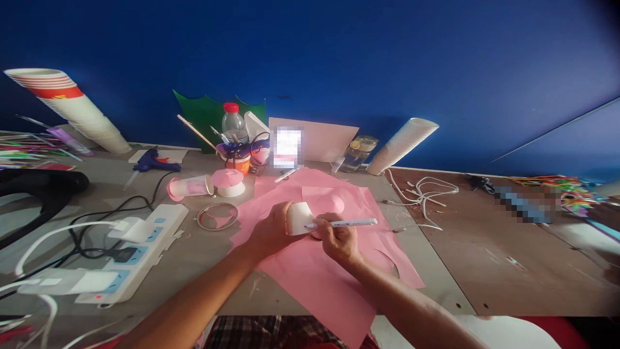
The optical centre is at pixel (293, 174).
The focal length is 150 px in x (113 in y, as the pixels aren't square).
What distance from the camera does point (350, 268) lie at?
245 millimetres

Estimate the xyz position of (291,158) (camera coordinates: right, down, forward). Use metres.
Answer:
(-0.005, -0.067, 0.480)

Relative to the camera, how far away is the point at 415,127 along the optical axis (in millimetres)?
384

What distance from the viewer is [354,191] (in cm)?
46.1

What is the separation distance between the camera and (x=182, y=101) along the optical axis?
0.384 m

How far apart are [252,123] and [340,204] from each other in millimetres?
381

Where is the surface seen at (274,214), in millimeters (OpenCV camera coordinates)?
(-36, 104, 303)

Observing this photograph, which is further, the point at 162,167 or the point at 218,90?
the point at 162,167

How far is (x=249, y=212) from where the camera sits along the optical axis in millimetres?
371

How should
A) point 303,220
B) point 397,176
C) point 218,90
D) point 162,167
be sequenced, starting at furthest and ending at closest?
point 397,176
point 162,167
point 218,90
point 303,220

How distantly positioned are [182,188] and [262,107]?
32.1 cm

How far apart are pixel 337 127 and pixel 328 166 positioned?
177 millimetres

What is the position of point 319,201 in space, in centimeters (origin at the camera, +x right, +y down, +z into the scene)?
(7.2, 9.5, 41.4)

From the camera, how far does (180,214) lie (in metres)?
0.327

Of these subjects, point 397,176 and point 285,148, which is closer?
point 285,148

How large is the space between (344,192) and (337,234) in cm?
23.0

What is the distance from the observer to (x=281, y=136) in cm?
46.1

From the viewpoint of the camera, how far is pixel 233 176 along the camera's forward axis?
362 mm

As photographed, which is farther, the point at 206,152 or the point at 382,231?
the point at 206,152

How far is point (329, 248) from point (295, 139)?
0.384 m

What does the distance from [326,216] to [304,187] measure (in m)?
0.194

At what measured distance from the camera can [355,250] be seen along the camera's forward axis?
0.254m

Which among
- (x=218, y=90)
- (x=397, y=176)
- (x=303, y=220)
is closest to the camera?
(x=303, y=220)
